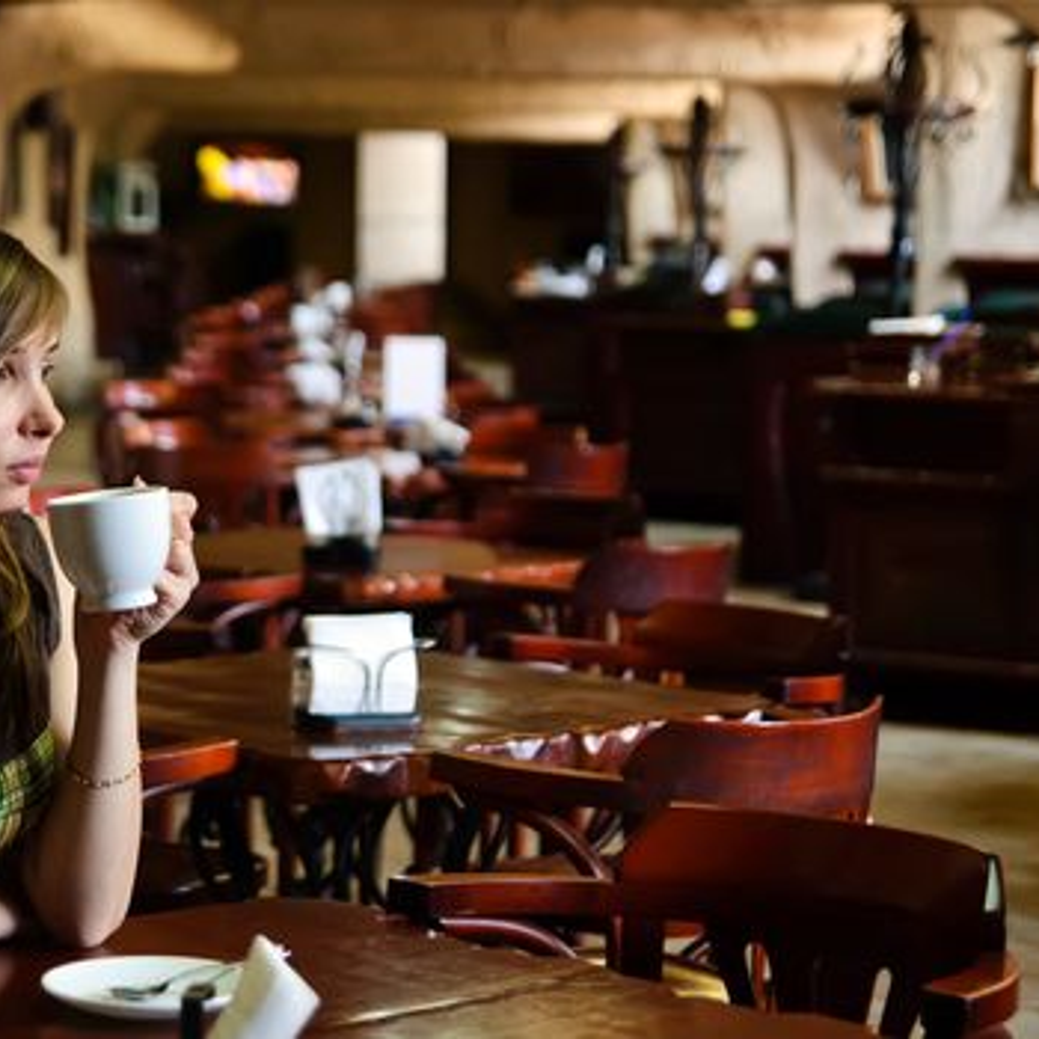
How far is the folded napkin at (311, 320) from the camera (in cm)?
1570.3
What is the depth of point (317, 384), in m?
11.92
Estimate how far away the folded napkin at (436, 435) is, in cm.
959.4
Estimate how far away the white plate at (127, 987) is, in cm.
254.7
